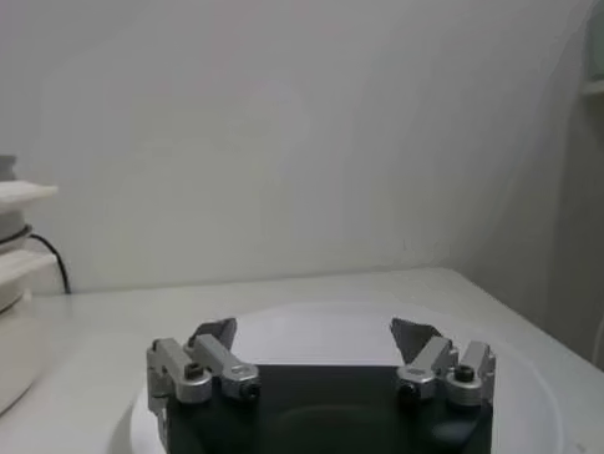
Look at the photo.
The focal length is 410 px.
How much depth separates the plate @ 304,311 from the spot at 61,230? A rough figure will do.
172mm.
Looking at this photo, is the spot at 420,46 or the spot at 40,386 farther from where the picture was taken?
The spot at 420,46.
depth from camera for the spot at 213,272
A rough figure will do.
663mm.
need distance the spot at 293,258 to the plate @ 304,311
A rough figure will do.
204mm.
